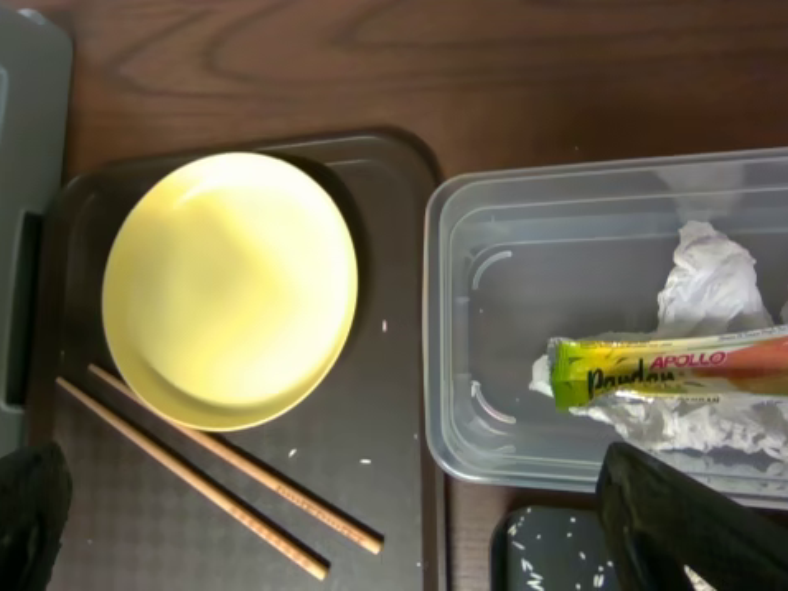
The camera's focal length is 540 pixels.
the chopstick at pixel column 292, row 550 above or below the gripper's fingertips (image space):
Below.
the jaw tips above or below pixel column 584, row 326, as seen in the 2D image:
Below.
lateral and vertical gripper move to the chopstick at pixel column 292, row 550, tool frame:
1 inch to the left, 8 inches down.
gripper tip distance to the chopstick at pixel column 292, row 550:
11 inches.
